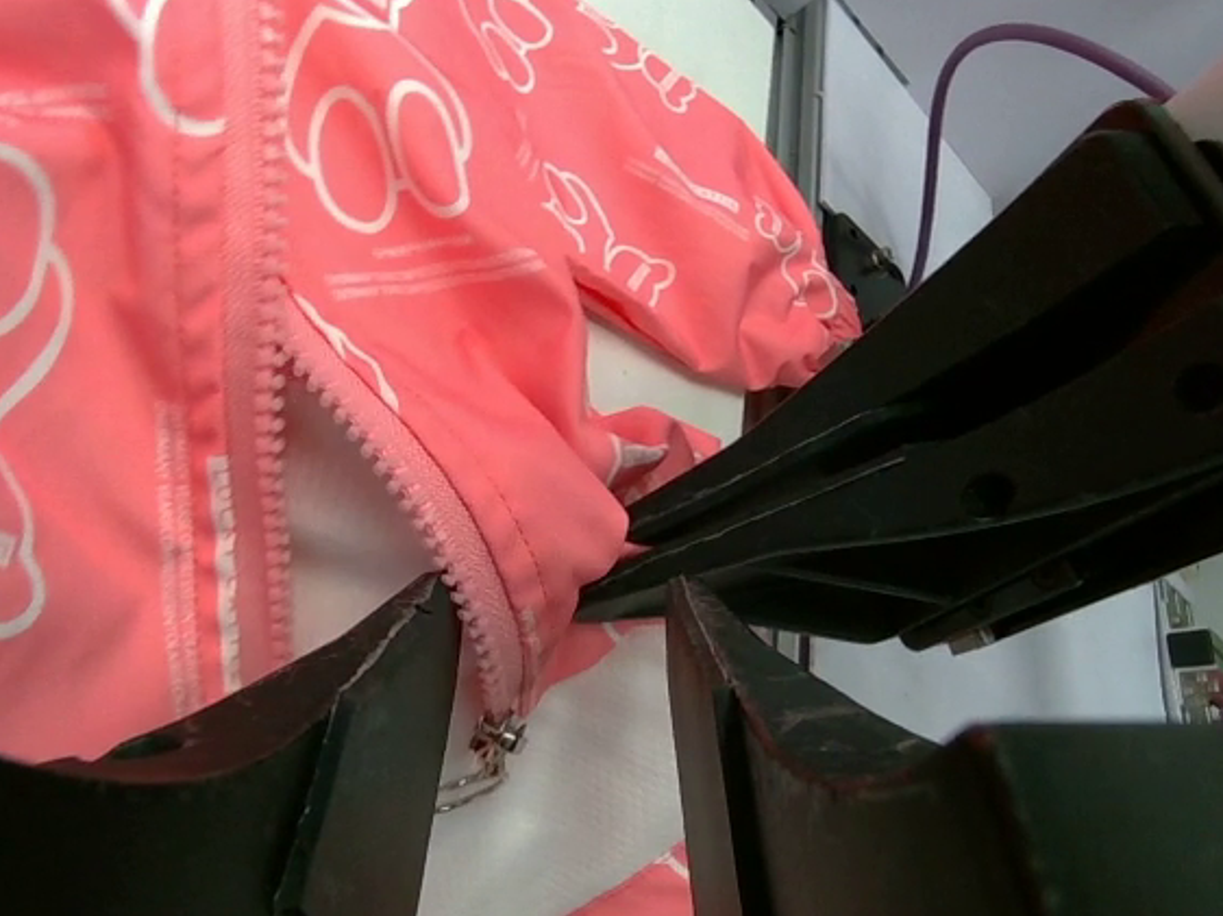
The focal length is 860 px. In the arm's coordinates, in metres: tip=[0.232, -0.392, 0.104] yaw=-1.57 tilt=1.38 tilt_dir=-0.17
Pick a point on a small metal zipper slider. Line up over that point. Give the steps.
Small metal zipper slider: at (499, 738)
Going straight down, the gripper lands at: (534, 603)
Offset right in the image ≈ 0.023 m, after correcting for the viewing angle (in raw pixels, the point is left of the landing spot)
Offset up in the image ≈ -0.017 m
Image right, in the arm's axes = (cos(yaw), sin(yaw)) = (cos(-1.57), sin(-1.57)) = (0.001, -1.000)
Image up, in the arm's axes = (-sin(yaw), cos(yaw)) = (1.000, 0.001)
Move = offset right × image right + offset up × image up = 0.023 × (0.001, -1.000) + (-0.017) × (1.000, 0.001) = (-0.017, -0.023) m
Target = tip + move = (0.232, -0.392) + (-0.017, -0.023) = (0.215, -0.415) m
Distance to move = √((-0.017)² + (-0.023)²) = 0.029 m
Lined up already (within 0.02 m)? 0.029 ≥ 0.02, so no
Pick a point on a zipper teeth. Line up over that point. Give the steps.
Zipper teeth: at (392, 473)
Going straight down, the gripper lands at: (534, 603)
Offset right in the image ≈ -0.031 m
Offset up in the image ≈ 0.015 m
Image right, in the arm's axes = (cos(yaw), sin(yaw)) = (cos(-1.57), sin(-1.57)) = (0.001, -1.000)
Image up, in the arm's axes = (-sin(yaw), cos(yaw)) = (1.000, 0.001)
Move = offset right × image right + offset up × image up = -0.031 × (0.001, -1.000) + 0.015 × (1.000, 0.001) = (0.015, 0.031) m
Target = tip + move = (0.232, -0.392) + (0.015, 0.031) = (0.247, -0.361) m
Distance to move = √(0.015² + 0.031²) = 0.034 m
Lined up already (within 0.02 m)? 0.034 ≥ 0.02, so no
